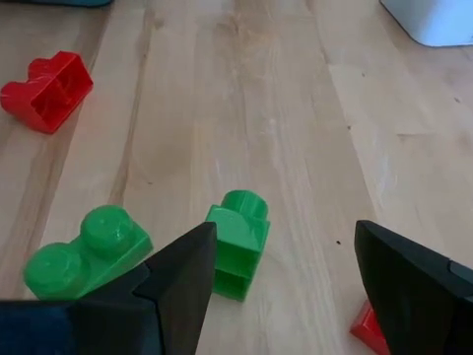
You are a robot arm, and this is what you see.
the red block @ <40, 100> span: 67 millimeters
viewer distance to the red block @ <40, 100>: 233 millimeters
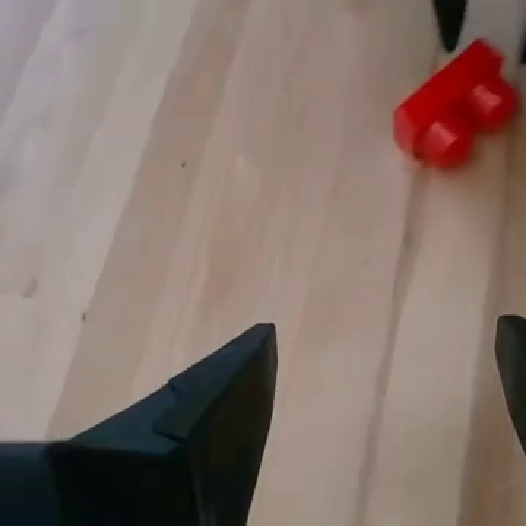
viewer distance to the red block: 259 millimeters
